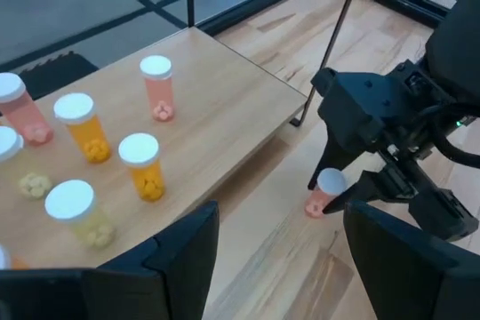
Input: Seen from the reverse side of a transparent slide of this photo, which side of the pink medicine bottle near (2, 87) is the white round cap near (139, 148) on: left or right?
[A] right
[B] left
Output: B
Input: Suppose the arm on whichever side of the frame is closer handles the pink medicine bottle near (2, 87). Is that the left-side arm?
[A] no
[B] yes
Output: B
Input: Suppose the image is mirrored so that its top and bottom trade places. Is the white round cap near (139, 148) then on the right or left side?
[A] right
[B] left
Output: B
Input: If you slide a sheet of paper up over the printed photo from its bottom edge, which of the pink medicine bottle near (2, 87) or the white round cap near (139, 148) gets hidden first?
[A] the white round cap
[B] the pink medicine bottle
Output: A
